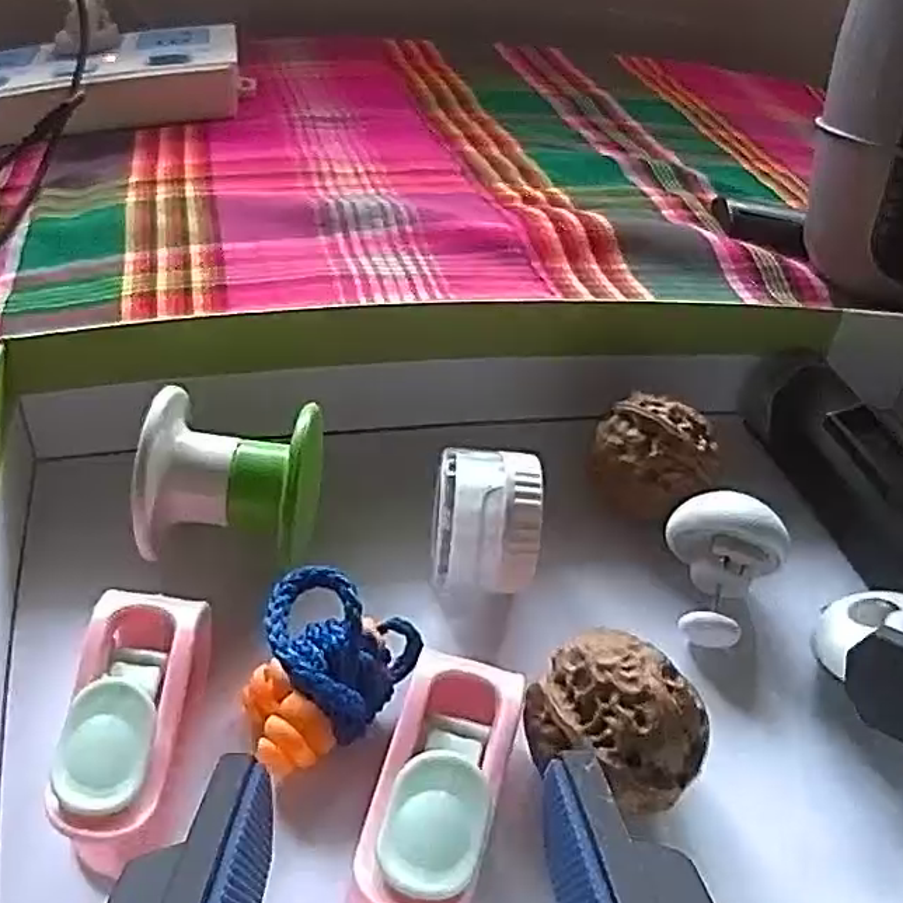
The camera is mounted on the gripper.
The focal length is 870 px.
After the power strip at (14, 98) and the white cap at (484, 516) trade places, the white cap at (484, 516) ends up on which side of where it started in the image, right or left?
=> left
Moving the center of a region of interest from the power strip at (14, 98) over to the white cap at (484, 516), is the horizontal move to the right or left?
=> right
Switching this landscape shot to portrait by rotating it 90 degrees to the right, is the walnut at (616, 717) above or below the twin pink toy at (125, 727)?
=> below
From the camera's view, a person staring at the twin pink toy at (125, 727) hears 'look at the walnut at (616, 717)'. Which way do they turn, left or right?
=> right
